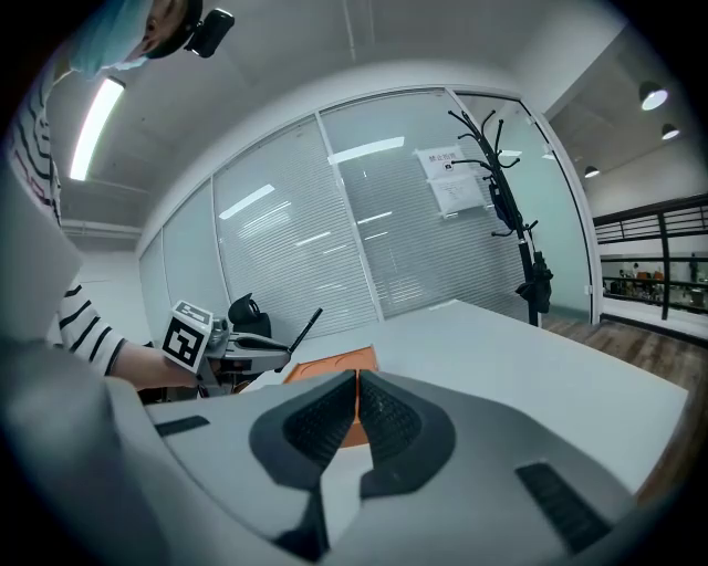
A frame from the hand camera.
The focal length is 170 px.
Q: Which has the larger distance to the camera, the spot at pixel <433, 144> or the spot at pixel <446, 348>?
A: The spot at pixel <433, 144>
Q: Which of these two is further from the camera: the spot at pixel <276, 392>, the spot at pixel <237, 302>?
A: The spot at pixel <237, 302>
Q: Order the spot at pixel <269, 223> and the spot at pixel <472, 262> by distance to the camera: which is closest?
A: The spot at pixel <472, 262>
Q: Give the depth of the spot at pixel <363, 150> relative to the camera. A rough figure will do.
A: 941 mm
